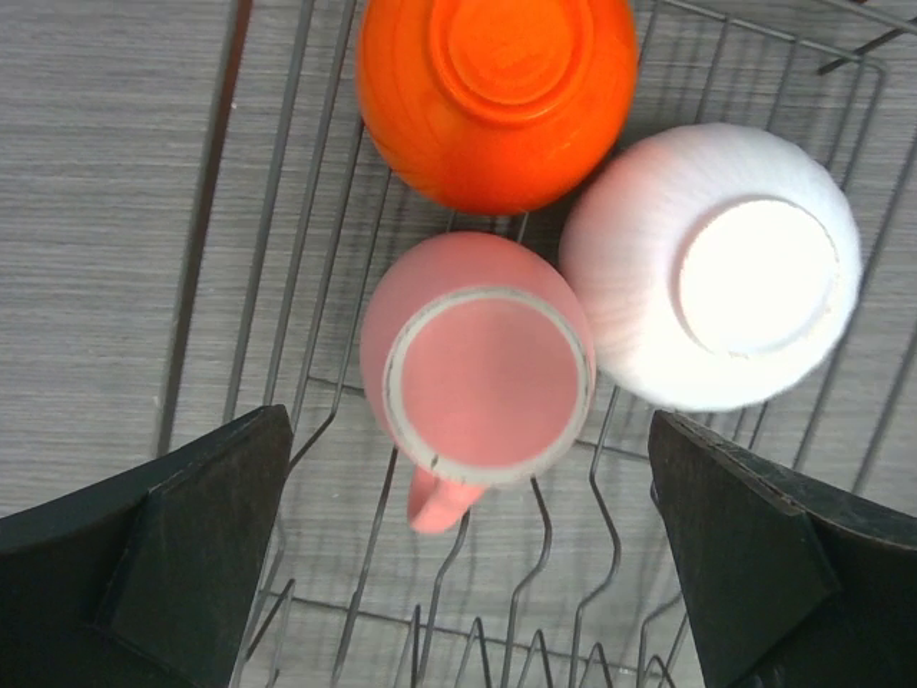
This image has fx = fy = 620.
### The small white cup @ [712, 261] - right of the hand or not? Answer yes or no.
yes

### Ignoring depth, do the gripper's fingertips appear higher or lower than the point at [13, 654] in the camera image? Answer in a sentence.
The gripper's fingertips are higher in the camera image.

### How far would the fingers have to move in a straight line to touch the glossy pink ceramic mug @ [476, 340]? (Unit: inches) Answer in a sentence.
The distance separating the glossy pink ceramic mug @ [476, 340] from the fingertips is 1.0 in.

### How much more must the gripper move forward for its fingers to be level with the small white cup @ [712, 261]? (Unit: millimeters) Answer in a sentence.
The approach depth from the fingertips to the small white cup @ [712, 261] is about 68 mm.

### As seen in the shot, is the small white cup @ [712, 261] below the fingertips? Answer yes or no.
No.

